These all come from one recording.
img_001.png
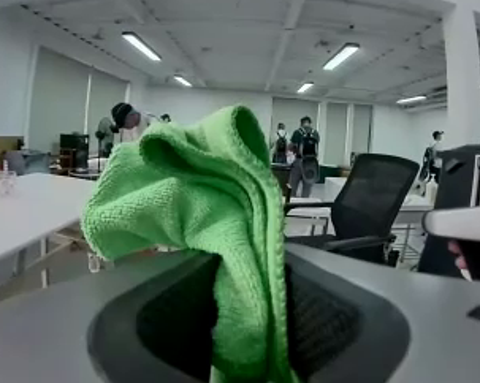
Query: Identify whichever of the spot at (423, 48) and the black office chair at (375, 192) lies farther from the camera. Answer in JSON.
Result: {"estimate": "spot at (423, 48)"}
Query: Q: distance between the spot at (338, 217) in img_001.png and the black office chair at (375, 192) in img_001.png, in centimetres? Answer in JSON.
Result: {"estimate_cm": 30}
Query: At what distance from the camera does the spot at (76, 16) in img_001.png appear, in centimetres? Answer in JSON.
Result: {"estimate_cm": 251}
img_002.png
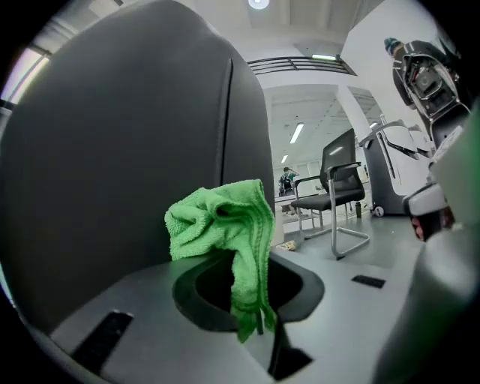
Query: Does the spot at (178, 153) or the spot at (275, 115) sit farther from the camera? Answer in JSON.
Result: {"estimate": "spot at (275, 115)"}
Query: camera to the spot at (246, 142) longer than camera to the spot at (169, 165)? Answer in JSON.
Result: {"estimate": true}
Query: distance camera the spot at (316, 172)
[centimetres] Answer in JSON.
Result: {"estimate_cm": 556}
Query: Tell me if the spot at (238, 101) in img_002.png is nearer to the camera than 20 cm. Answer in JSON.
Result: {"estimate": true}
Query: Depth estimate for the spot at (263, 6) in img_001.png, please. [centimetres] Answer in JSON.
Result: {"estimate_cm": 232}
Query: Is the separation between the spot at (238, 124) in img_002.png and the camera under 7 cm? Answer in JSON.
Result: {"estimate": false}
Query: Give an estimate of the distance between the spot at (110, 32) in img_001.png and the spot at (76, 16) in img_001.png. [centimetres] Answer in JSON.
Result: {"estimate_cm": 70}
